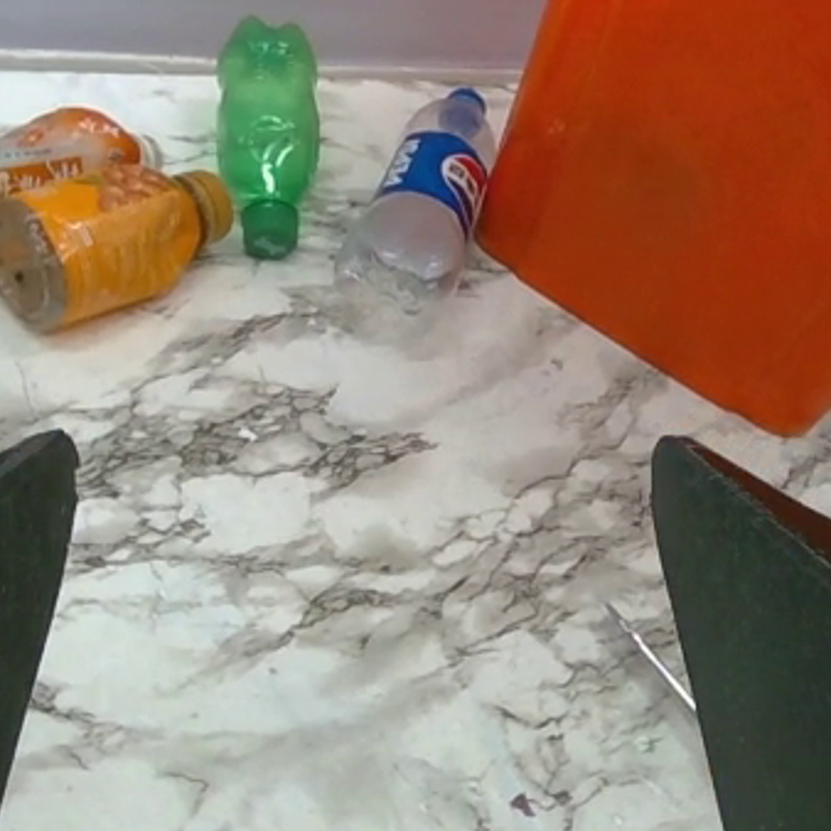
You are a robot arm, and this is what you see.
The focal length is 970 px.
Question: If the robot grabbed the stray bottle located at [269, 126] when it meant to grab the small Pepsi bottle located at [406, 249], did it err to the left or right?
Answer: left

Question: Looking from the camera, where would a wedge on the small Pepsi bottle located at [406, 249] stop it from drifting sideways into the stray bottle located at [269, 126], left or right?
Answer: left

